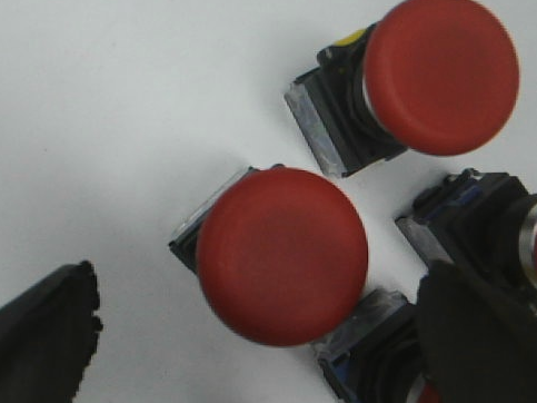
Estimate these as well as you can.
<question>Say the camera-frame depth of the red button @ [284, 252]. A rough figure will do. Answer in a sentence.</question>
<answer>In camera coordinates, the red button @ [284, 252] has a depth of 12 cm.</answer>
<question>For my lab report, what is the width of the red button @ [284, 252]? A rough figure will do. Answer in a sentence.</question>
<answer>The width of the red button @ [284, 252] is 4 cm.</answer>
